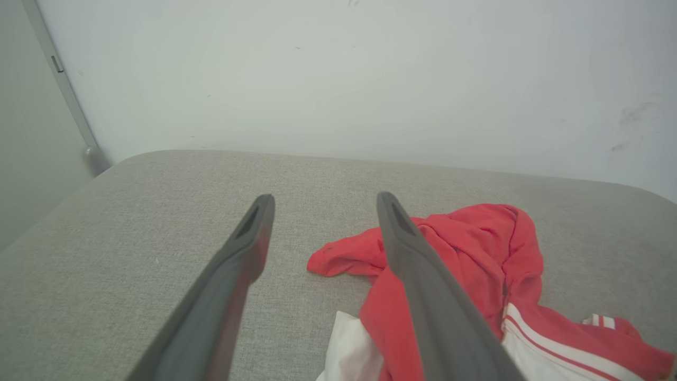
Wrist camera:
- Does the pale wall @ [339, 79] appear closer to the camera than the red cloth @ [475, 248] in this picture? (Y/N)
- N
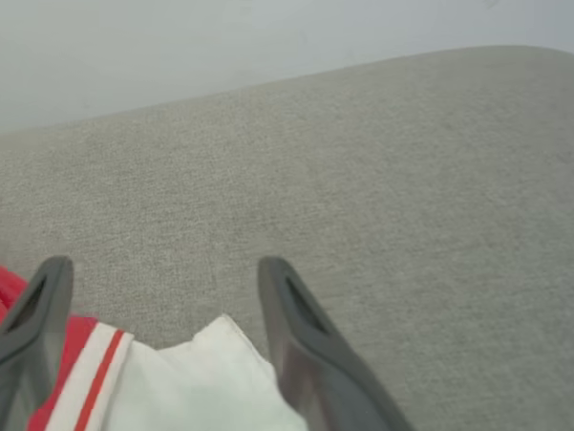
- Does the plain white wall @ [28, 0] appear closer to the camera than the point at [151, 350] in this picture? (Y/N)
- N
